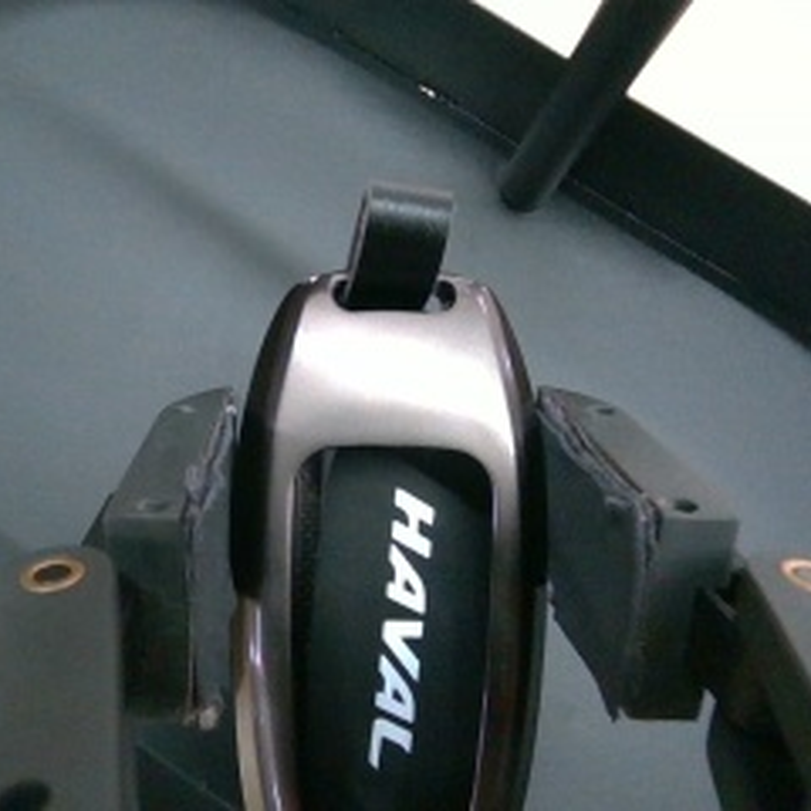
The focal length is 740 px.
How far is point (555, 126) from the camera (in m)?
0.140
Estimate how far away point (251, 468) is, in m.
0.090
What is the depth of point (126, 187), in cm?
16.4
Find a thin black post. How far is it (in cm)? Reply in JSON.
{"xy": [616, 48], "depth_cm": 11.7}
